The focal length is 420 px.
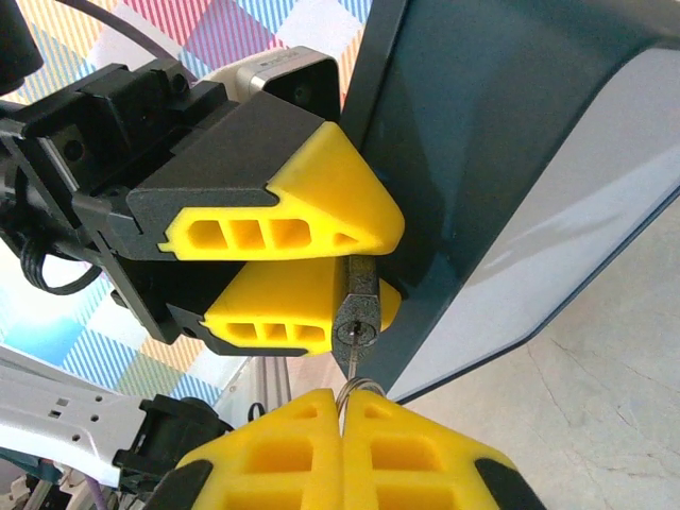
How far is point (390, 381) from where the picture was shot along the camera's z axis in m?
0.17

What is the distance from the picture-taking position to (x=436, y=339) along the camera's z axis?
0.14 meters

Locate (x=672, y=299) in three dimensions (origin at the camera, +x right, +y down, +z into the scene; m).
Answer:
(0.173, 0.022, 0.213)

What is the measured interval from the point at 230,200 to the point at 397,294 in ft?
0.22

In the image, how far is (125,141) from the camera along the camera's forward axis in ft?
0.40

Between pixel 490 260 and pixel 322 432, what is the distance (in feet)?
0.22

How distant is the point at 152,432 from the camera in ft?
1.18

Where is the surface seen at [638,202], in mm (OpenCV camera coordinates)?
(107, -19, 146)

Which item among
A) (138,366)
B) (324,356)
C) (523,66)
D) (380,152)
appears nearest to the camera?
(523,66)

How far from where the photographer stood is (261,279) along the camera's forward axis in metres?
0.14

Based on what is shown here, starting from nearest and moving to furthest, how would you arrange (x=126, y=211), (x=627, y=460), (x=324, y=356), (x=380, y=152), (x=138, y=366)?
1. (x=126, y=211)
2. (x=380, y=152)
3. (x=627, y=460)
4. (x=324, y=356)
5. (x=138, y=366)

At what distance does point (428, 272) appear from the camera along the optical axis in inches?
5.02

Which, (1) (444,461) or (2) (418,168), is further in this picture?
(2) (418,168)

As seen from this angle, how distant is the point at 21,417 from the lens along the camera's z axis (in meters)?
0.32

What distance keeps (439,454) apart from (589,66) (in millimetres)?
75

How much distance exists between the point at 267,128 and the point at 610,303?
0.734ft

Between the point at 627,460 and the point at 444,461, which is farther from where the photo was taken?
the point at 627,460

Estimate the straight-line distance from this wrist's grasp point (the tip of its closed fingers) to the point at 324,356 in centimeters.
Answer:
41.3

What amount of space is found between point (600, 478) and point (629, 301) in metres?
0.10

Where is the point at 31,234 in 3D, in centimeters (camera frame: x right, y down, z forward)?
(-11.0, -0.8, 15.0)

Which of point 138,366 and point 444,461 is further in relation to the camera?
point 138,366

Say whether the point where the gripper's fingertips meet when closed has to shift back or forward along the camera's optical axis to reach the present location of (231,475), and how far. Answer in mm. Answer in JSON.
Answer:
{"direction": "back", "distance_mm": 33}

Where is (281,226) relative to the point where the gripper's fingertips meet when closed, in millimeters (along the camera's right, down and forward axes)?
(-16, -43, 18)

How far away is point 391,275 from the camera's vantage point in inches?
5.68

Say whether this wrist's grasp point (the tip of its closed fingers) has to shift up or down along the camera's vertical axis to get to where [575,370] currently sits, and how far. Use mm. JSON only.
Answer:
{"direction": "down", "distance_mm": 29}

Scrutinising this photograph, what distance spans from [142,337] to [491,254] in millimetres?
681

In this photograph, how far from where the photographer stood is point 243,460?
6.5cm
